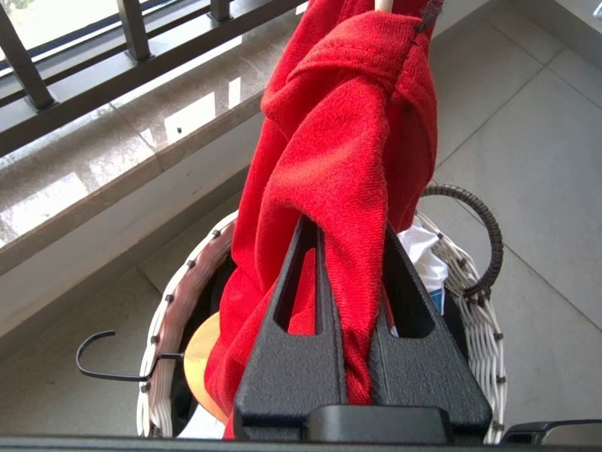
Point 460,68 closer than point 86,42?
no
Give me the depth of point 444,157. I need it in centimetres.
Roughly 98.3 cm from the viewpoint.
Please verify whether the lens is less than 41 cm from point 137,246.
no
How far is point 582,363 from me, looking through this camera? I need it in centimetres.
That's 81.4 cm.
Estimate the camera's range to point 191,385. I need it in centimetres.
About 36.6 cm.
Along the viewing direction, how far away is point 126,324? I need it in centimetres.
The camera is 69.9 cm from point 126,324.
